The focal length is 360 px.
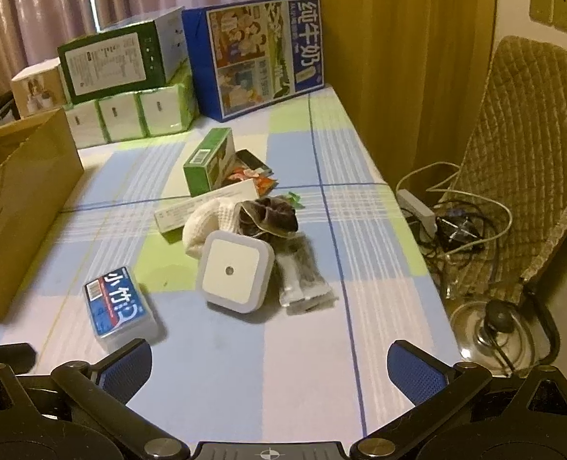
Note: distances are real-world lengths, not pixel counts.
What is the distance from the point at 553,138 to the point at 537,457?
29.34 inches

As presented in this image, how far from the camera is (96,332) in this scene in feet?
0.904

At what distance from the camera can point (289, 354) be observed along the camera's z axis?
0.954 feet

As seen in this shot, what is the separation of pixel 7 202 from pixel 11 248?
0.058 m

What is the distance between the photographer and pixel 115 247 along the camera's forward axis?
413mm

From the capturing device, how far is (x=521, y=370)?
392 millimetres

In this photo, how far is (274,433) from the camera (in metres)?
0.235

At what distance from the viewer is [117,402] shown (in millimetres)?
67

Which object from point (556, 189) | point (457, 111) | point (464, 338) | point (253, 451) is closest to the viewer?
point (253, 451)

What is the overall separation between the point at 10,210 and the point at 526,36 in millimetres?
1052

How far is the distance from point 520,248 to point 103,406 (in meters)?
0.828

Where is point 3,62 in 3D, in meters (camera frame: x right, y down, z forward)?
(-1.389, -0.879, 1.278)

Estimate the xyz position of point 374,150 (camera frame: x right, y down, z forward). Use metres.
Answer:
(0.250, -0.222, 0.966)

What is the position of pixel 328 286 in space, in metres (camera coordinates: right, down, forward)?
(0.042, 0.051, 0.330)

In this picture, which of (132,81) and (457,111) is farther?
(457,111)

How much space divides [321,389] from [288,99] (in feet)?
2.067

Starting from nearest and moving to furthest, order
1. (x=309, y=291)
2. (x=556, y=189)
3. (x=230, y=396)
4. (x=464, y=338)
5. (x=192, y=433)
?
(x=192, y=433), (x=230, y=396), (x=309, y=291), (x=464, y=338), (x=556, y=189)

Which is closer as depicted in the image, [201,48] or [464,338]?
[464,338]

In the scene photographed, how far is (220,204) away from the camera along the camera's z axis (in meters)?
0.366

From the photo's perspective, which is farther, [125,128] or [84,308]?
[125,128]

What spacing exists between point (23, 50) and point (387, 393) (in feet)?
6.530

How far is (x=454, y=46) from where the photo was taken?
78.7 centimetres

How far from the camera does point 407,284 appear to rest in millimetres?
342
